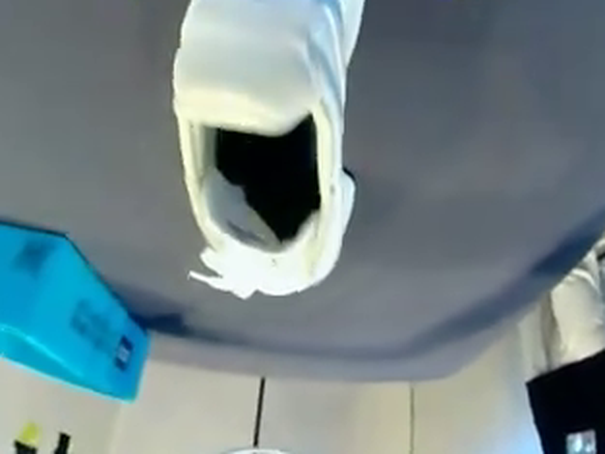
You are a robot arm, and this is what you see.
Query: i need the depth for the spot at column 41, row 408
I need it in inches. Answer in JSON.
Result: {"answer_in": 58.2}
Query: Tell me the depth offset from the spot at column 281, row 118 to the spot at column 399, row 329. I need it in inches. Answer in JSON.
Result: {"answer_in": 18.8}
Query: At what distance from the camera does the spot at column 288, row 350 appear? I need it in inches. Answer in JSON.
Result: {"answer_in": 28.1}
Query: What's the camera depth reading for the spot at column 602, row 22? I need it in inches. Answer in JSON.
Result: {"answer_in": 7.3}
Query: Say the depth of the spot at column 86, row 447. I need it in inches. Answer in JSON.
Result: {"answer_in": 58.4}
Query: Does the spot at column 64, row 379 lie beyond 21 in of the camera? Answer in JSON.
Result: {"answer": true}
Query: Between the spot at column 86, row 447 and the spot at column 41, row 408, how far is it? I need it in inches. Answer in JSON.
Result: {"answer_in": 10.4}
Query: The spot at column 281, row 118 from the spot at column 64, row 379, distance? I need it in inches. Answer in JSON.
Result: {"answer_in": 31.5}
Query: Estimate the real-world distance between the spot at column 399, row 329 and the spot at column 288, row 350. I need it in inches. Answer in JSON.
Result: {"answer_in": 8.4}
